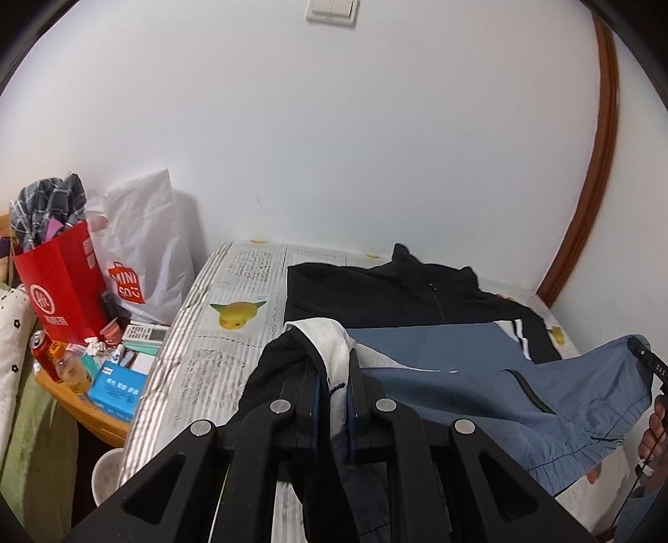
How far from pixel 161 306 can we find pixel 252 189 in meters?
0.301

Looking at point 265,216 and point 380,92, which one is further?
point 265,216

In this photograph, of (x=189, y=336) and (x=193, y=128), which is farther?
(x=193, y=128)

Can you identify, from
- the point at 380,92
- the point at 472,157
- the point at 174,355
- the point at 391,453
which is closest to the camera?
the point at 391,453

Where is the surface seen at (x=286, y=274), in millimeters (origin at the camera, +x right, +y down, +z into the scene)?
(-75, -25, 444)

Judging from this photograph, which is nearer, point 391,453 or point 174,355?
point 391,453

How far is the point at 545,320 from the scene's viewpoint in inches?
19.54

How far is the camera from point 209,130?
37.8 centimetres

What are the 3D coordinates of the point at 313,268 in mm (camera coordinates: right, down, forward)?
(-26, -32, 421)

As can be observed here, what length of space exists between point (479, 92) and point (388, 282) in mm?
441

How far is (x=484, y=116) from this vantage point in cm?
36.1

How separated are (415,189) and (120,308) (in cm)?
68.9

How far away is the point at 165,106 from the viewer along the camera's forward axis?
1.084 feet

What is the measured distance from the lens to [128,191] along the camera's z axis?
1.050 feet

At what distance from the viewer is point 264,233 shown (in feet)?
1.686

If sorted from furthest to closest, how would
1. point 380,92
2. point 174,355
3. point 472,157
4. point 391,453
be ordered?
point 472,157 → point 380,92 → point 174,355 → point 391,453

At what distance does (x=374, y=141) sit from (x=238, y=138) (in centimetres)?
25.0

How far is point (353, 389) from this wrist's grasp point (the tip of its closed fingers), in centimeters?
4.5

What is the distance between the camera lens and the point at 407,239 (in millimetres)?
531

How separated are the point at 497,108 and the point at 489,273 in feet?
1.358

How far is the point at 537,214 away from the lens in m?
0.483

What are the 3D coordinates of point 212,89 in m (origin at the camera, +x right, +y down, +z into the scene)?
(-0.214, -0.364, 0.329)

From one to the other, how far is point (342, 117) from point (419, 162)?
0.167 m

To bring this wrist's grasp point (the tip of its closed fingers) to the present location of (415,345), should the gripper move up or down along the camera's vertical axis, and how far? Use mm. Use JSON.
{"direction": "down", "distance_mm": 47}

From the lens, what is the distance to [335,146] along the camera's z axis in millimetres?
417

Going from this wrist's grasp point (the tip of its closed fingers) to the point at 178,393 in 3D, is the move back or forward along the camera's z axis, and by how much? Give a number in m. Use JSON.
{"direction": "forward", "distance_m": 0.104}

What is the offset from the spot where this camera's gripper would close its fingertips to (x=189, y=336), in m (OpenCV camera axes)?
(-0.184, 0.028, 0.170)
